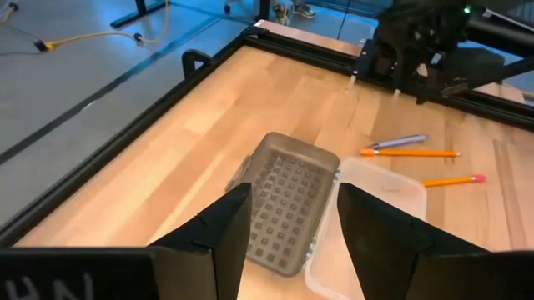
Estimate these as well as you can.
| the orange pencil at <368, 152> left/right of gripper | right |
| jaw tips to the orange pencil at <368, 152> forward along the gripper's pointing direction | 38.0 cm |
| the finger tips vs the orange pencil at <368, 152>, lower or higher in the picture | lower |
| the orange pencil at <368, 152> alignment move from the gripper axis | right 17.4 cm / down 11.8 cm |
